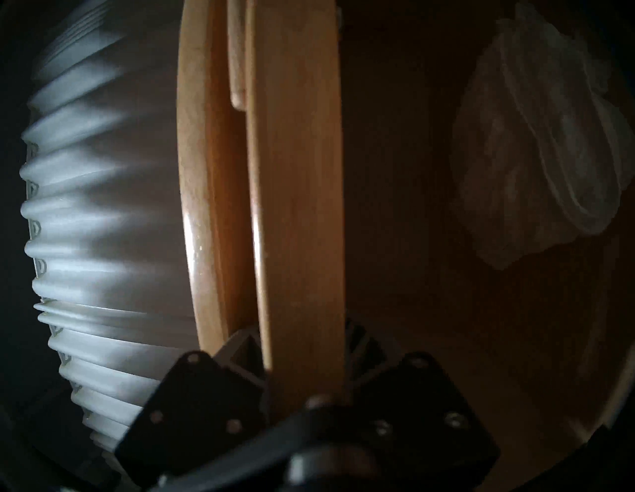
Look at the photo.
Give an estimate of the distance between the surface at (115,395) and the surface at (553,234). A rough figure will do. Around 67 in.
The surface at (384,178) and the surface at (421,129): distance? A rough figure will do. I get 3 in.
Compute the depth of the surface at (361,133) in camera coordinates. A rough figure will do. I'd estimate 13 in.
